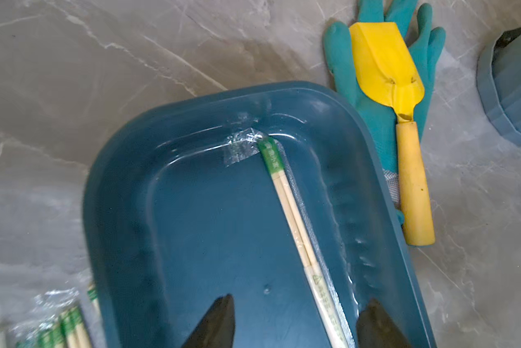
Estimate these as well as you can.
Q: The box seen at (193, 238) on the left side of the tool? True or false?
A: true
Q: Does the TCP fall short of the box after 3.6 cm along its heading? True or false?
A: true
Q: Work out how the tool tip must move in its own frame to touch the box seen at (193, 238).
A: left by 6.9 cm, down by 4.9 cm and forward by 8.9 cm
